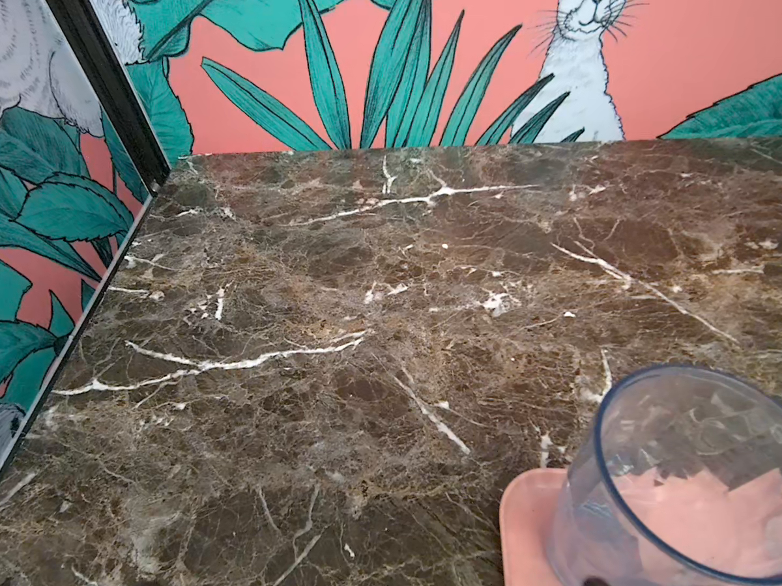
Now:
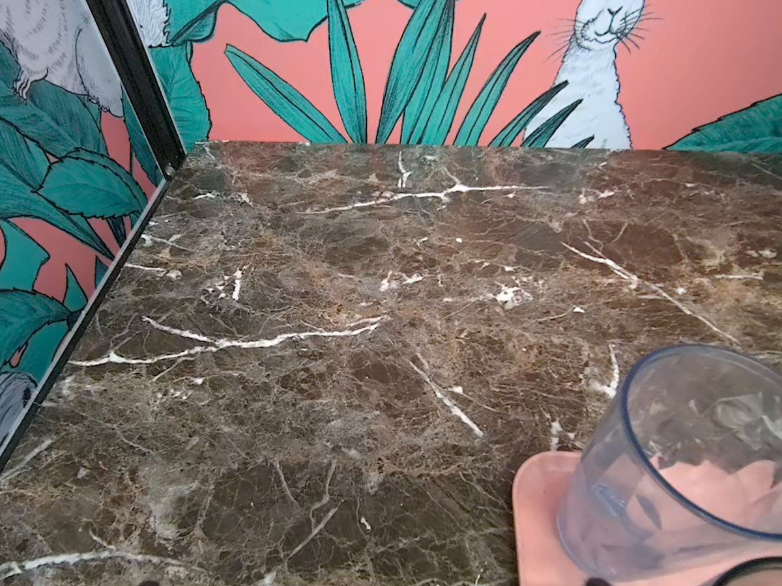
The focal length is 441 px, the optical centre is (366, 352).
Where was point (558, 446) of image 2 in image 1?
[547, 462]
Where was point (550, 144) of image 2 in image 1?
[539, 139]
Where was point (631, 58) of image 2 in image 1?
[619, 46]
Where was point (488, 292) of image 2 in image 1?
[475, 300]
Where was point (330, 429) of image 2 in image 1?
[313, 451]
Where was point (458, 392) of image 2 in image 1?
[444, 407]
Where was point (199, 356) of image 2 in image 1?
[182, 380]
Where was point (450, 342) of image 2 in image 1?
[436, 354]
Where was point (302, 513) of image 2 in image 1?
[284, 541]
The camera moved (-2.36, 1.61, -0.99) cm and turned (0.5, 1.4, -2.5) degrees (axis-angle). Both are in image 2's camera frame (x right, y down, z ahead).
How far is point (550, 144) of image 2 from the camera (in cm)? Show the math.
Same point in image 1: (539, 139)
Lens distortion: small, but non-square pixels can throw off triangulation
Depth ~ 56.2 cm
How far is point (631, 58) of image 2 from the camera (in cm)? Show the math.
Same point in image 1: (619, 46)
Lens distortion: small, but non-square pixels can throw off triangulation
Depth ~ 48.4 cm
